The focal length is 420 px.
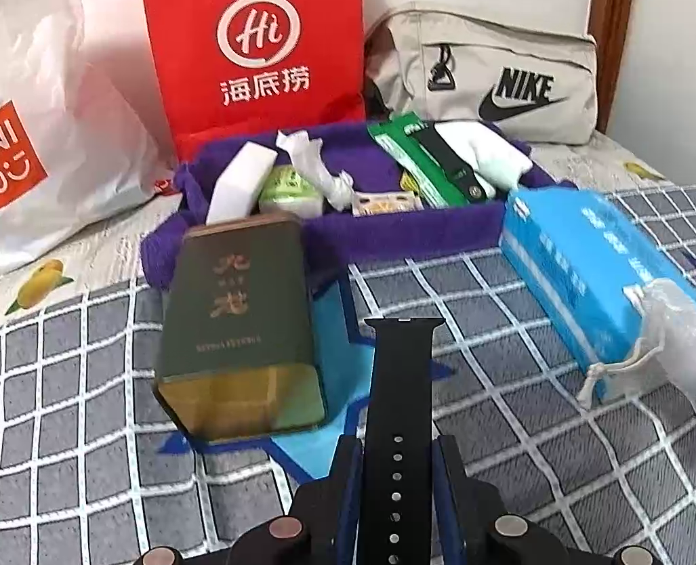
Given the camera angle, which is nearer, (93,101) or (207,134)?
(93,101)

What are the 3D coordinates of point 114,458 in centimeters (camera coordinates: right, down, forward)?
(-13.7, 9.3, 19.5)

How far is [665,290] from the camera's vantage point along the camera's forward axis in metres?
0.14

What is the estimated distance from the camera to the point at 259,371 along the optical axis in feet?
0.57

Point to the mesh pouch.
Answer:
(693, 346)

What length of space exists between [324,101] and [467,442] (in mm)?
396

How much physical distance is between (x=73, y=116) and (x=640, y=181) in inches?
25.00

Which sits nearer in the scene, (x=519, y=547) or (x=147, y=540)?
(x=519, y=547)

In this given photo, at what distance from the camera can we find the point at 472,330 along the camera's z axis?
0.26 m

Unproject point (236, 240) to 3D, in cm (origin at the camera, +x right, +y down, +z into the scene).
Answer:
(-6.6, -2.6, 24.0)

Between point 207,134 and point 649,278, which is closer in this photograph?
point 649,278

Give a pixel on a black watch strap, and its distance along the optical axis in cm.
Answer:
(398,414), 12.6 cm

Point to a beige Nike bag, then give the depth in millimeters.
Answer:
(490,75), 446 millimeters

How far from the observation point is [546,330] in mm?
255

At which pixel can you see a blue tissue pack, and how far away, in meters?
(578, 271), 0.221 meters

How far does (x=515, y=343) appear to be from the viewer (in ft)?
0.82

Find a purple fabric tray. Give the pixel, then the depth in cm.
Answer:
(402, 231), 30.1 cm

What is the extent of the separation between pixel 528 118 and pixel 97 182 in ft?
1.66

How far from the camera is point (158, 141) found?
0.45 meters

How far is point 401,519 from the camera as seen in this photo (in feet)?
0.33

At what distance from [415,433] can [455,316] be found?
15.6 centimetres

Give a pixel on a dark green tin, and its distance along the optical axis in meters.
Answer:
(239, 339), 0.183 meters

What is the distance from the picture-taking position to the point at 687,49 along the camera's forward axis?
17.34 inches
